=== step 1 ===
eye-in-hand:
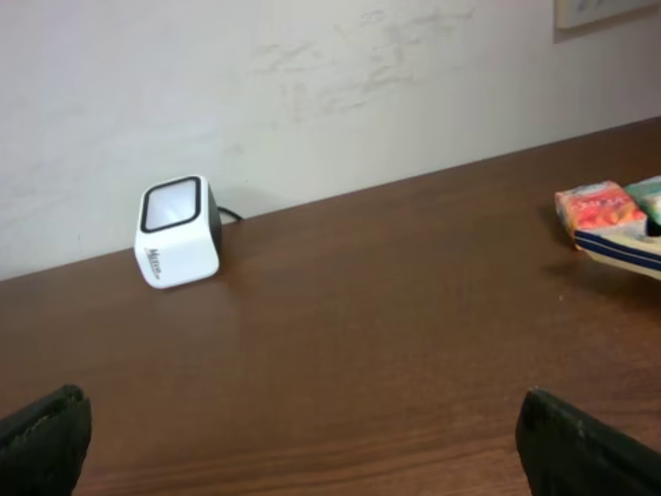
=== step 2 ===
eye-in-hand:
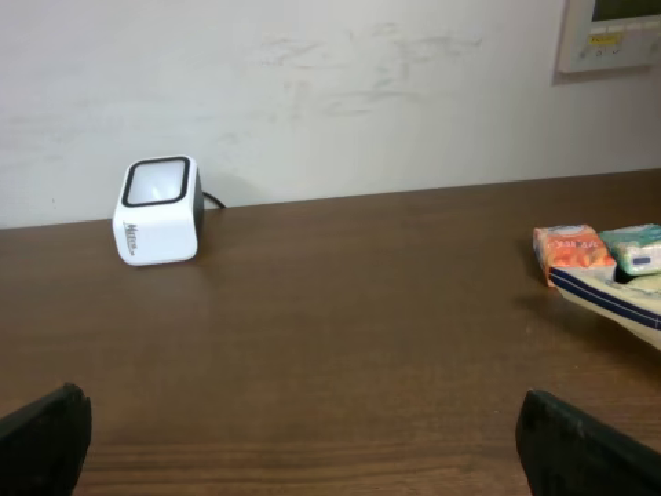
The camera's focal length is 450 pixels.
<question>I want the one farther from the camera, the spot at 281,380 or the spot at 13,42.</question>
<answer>The spot at 13,42.</answer>
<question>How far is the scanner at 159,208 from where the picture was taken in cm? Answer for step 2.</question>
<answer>47.7 cm.</answer>
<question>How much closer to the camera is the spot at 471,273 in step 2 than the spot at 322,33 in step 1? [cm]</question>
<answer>8.8 cm.</answer>
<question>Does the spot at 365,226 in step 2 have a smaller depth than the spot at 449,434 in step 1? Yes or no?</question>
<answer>No.</answer>
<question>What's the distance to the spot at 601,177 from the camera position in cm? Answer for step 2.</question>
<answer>63.5 cm.</answer>
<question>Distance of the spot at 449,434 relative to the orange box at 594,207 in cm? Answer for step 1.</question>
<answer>25.4 cm.</answer>
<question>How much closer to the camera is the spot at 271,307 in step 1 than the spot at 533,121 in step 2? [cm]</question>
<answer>17.3 cm.</answer>
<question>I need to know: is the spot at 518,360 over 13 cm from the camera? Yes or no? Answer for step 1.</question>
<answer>Yes.</answer>
